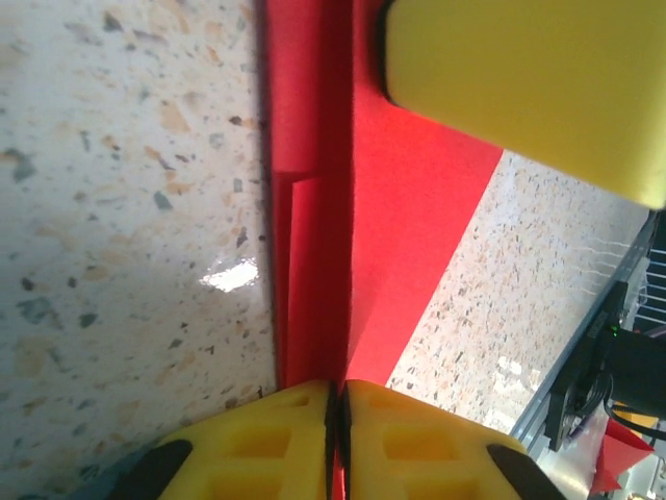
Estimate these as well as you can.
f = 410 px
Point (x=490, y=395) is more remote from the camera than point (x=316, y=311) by 11cm.
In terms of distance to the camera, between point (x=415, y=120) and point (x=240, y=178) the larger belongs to point (x=415, y=120).
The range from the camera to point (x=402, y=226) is 10cm.
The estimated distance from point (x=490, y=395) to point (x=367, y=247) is 14cm.
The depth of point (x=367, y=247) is 9cm.
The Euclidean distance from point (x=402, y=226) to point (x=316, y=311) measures 3cm.
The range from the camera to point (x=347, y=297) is 9cm.
